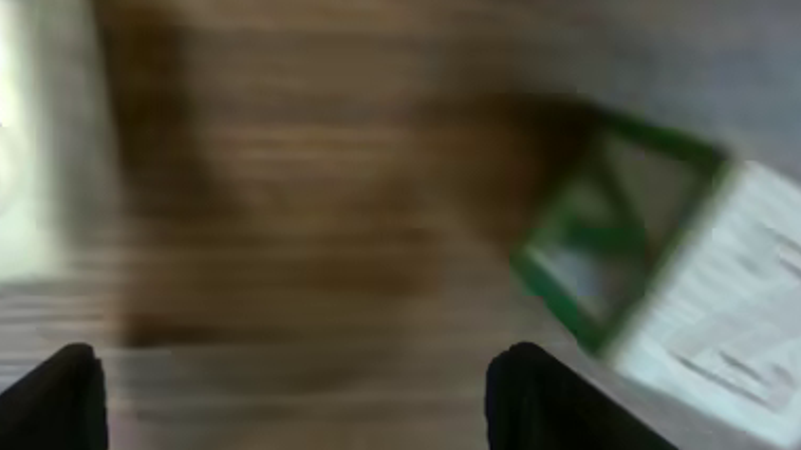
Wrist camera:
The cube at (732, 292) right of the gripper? Yep.
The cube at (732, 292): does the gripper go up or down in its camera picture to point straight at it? Up.
